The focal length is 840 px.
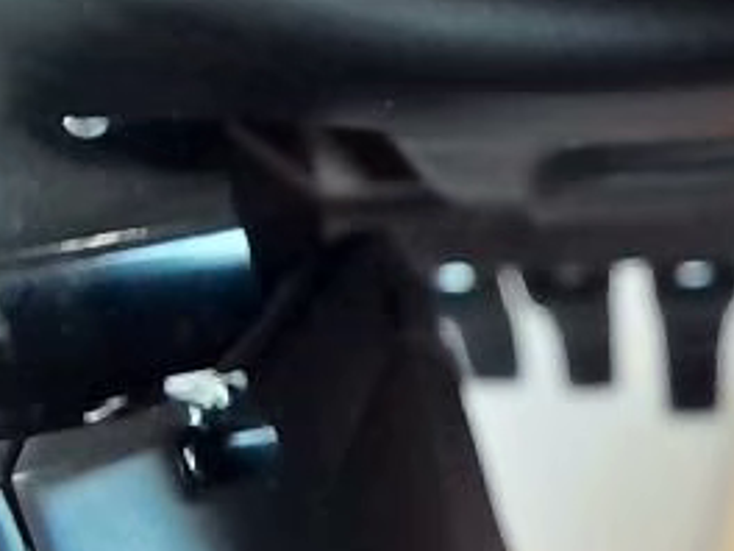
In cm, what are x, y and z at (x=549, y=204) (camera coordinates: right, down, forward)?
(1.6, -0.6, 7.3)

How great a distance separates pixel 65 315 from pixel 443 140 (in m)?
0.029

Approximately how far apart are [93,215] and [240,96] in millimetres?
13

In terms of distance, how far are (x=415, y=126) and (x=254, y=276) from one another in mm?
15

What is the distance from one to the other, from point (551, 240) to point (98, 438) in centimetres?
4.3

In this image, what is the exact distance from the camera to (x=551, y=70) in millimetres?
52

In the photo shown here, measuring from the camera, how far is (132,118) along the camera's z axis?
6.4cm

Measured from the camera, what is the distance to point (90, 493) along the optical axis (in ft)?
0.178

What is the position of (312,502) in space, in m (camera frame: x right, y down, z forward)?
(-0.004, 0.015, 0.057)

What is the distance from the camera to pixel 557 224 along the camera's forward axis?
0.076 m

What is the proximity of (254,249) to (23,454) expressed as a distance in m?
0.019

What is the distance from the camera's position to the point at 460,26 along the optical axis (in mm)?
52

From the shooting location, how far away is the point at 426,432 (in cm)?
6.7

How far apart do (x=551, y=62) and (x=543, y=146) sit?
1.0 cm

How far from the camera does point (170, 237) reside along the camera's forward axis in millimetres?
61

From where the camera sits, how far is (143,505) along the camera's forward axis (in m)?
0.054

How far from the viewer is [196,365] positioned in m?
0.064

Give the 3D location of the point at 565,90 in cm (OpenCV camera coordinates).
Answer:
(1.2, -1.1, 5.3)
